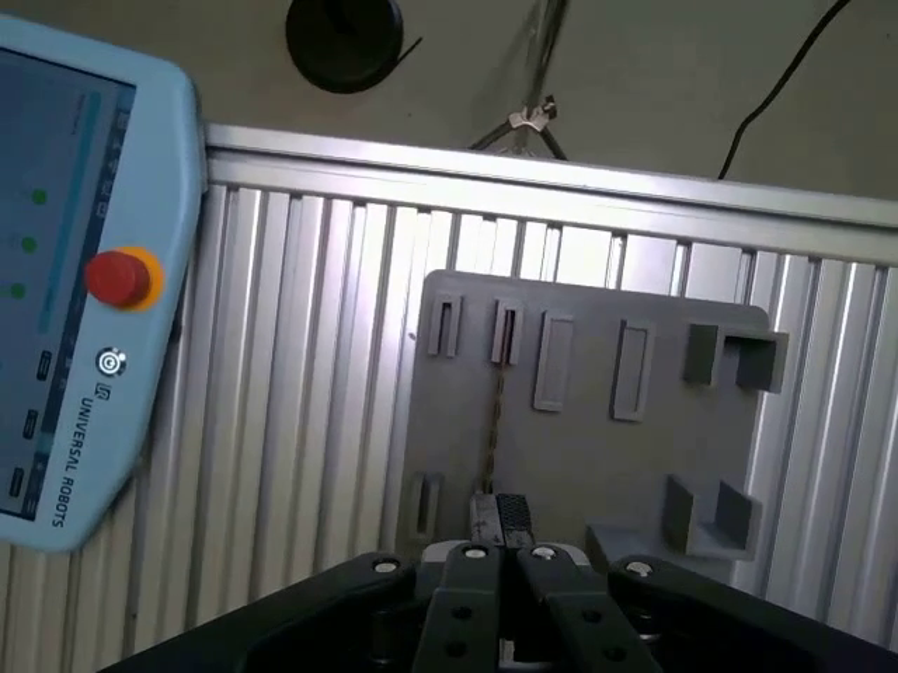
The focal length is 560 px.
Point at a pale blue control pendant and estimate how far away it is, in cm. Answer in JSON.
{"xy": [70, 281], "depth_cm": 31.5}
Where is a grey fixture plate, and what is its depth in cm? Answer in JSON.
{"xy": [590, 464], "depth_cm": 33.4}
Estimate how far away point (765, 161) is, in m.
1.093
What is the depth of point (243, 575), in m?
0.353
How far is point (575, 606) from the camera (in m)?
0.093
